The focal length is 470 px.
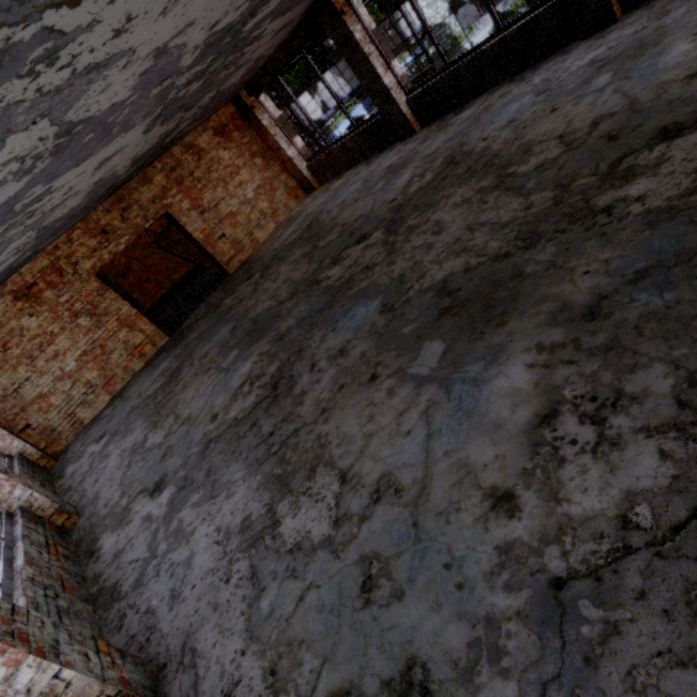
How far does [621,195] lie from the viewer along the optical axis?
11.7ft

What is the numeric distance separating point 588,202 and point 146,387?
351 inches

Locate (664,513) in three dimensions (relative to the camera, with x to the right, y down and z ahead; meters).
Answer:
(1.31, 0.68, 1.82)

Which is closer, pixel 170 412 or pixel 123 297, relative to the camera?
pixel 170 412

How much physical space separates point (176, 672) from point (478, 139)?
24.2ft

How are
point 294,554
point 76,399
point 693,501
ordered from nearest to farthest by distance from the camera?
point 693,501, point 294,554, point 76,399

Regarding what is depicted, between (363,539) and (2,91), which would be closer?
(363,539)

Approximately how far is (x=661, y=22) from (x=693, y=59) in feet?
5.94

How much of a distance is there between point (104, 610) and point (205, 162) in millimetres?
11386

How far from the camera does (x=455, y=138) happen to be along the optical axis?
8.07 m

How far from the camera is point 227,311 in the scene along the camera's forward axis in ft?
33.2

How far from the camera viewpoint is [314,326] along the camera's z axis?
6.06m

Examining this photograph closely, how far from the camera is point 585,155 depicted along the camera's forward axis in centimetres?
443

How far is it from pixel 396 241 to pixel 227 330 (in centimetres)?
409

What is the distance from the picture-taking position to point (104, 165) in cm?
793

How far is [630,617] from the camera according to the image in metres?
1.66

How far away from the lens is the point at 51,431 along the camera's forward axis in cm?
1104

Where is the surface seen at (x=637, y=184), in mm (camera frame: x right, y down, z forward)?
(2303, -1300, 3515)

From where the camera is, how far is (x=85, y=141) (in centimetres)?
579

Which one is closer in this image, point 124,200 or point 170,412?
point 170,412

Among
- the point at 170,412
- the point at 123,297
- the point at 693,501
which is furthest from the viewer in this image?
the point at 123,297

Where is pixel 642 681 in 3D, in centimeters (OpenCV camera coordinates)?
(101, 114, 152)

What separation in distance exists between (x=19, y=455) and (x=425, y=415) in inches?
387
